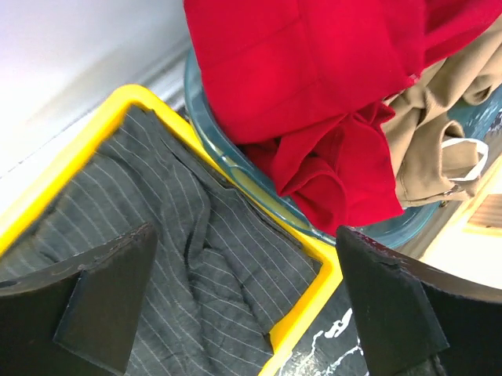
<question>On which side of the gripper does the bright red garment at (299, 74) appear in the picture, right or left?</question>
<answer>Right.</answer>
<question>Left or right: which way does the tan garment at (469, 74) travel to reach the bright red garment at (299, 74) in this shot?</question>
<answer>Left.</answer>
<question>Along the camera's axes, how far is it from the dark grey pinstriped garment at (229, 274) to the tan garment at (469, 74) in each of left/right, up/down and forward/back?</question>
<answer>Right: 18.5 centimetres, up: 16.2 centimetres, back: 3.8 centimetres.</answer>
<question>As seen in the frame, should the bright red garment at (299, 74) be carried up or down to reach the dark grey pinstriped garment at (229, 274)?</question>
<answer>Down.</answer>
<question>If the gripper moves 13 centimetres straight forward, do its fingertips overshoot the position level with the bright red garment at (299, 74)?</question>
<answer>Yes.</answer>
